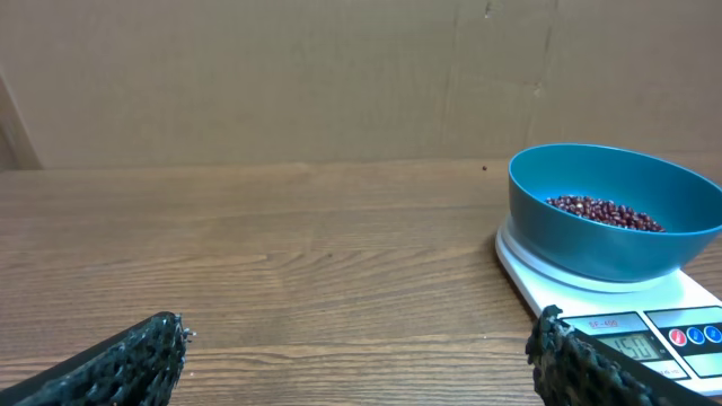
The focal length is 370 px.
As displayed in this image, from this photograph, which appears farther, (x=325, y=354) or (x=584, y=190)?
(x=584, y=190)

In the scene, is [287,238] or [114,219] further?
[114,219]

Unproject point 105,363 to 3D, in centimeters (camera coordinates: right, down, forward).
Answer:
(-4.9, 3.0, 6.9)

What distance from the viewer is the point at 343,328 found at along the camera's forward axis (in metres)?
0.312

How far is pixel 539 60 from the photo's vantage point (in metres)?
0.560

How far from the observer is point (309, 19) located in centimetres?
51.9

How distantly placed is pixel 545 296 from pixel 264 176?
0.426m

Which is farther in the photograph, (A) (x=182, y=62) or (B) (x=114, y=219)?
(A) (x=182, y=62)

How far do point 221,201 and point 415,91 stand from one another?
0.335 metres

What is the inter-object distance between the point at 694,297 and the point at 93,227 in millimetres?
639

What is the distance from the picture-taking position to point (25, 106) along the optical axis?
55.8cm

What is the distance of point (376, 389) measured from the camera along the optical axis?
264 millimetres

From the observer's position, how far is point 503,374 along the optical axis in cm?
27.3

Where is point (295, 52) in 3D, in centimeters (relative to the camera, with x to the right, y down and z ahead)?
(-10.0, -22.4, 53.9)

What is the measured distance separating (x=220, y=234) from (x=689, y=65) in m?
0.745

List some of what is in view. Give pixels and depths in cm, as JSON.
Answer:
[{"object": "brown cardboard wall", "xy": [337, 78], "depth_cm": 56.0}, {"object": "bowl", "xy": [610, 244], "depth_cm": 26.7}]

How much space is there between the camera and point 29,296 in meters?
0.349

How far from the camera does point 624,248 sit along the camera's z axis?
265mm
